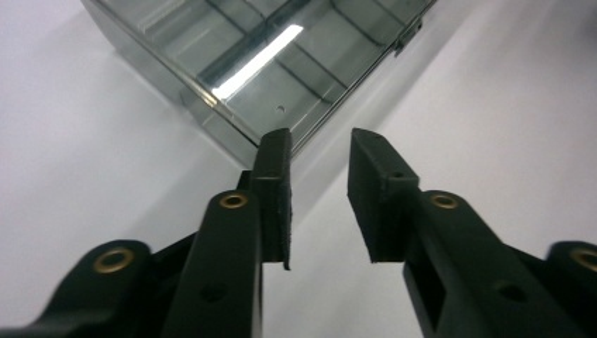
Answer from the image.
The distance of the surface at (428, 154) from the surface at (294, 162) is about 8.5 centimeters.
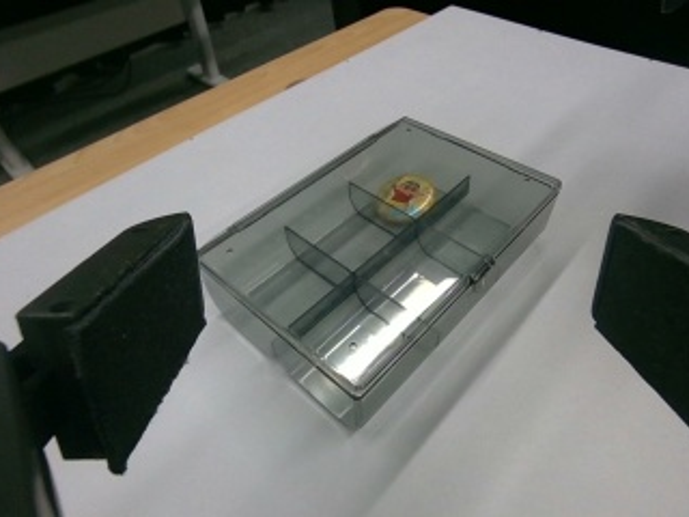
The distance of the surface at (306, 115) from the surface at (74, 113) is about 168.8 centimeters.
